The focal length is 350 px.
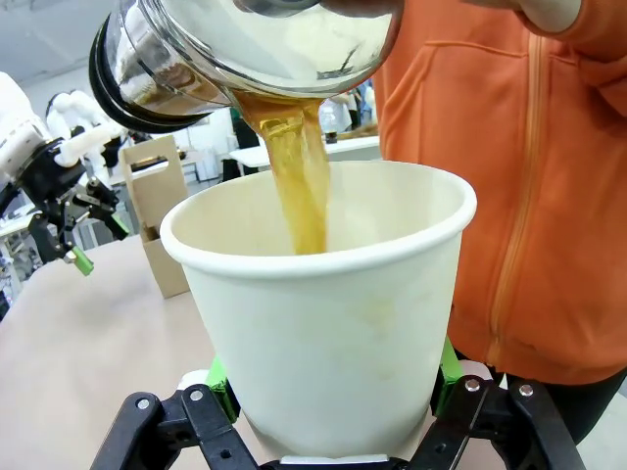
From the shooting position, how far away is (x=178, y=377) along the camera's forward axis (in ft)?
1.101

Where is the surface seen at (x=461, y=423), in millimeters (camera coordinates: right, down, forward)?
(38, 46, 78)

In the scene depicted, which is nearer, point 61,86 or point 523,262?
point 523,262

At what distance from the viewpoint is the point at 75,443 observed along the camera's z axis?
249 mm

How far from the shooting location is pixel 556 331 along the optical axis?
9.13 inches

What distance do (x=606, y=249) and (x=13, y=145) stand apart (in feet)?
1.975

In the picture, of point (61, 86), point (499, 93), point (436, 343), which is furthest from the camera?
point (61, 86)

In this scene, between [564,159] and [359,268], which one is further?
[564,159]

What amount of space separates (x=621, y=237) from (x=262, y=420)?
0.258 m

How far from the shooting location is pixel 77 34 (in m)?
3.028

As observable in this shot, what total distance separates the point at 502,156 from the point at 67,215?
477 mm

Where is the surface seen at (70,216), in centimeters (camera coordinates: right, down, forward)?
(-31.2, -3.5, 38.3)

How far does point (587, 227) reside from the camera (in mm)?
199

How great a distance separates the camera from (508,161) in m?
0.228

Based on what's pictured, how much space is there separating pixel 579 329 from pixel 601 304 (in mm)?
28

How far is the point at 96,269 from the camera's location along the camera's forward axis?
0.634 metres

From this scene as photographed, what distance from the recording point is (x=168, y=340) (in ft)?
1.312

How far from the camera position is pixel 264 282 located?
0.066 m

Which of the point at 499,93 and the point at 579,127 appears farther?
the point at 499,93

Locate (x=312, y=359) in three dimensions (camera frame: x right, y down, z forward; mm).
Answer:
(0, 25, 75)

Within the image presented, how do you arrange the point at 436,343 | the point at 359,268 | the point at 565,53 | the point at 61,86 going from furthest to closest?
the point at 61,86 → the point at 565,53 → the point at 436,343 → the point at 359,268

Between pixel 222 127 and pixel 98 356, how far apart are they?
5.460 meters
